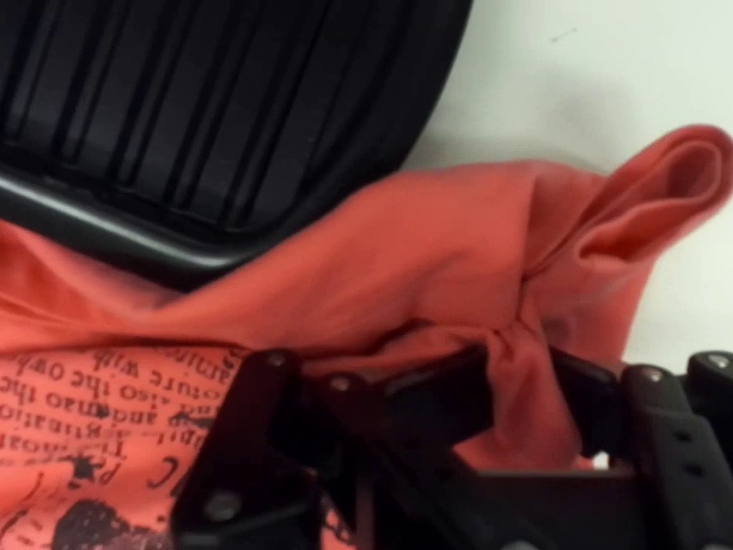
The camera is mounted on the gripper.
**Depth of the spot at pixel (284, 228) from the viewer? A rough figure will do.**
I'd estimate 0.15 m.

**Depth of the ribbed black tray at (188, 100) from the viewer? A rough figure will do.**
I'd estimate 0.16 m.

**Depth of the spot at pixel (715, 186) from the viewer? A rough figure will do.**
I'd estimate 0.12 m.

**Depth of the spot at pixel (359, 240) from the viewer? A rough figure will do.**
I'd estimate 0.13 m.

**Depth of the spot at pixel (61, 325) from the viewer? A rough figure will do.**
I'd estimate 0.15 m.

